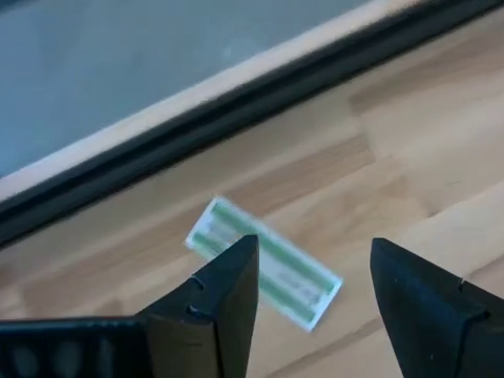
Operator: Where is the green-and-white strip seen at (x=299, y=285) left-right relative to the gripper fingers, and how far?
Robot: left by 3 mm
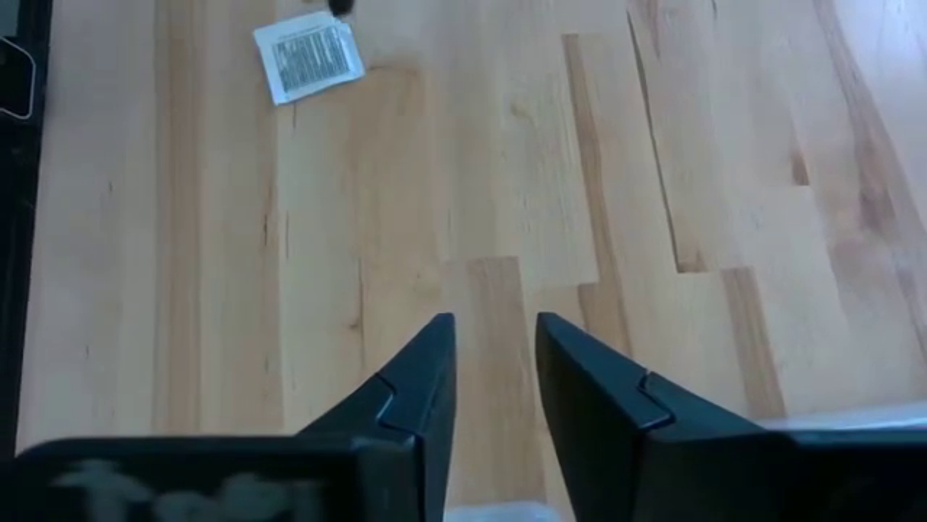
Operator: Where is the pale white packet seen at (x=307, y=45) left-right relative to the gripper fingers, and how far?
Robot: left by 106 mm
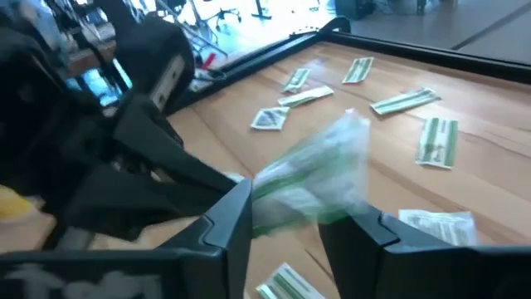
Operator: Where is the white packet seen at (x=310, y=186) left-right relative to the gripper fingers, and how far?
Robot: right by 5 mm
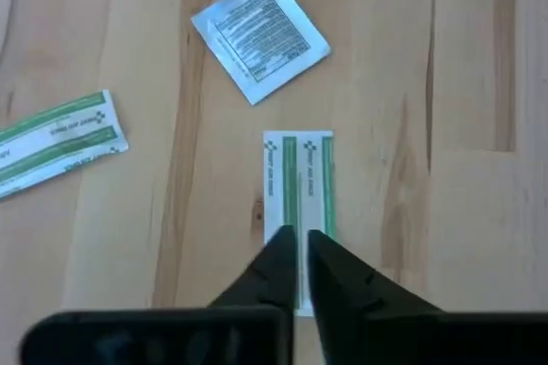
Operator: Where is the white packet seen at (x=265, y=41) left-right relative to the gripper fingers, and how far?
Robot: left by 15 mm
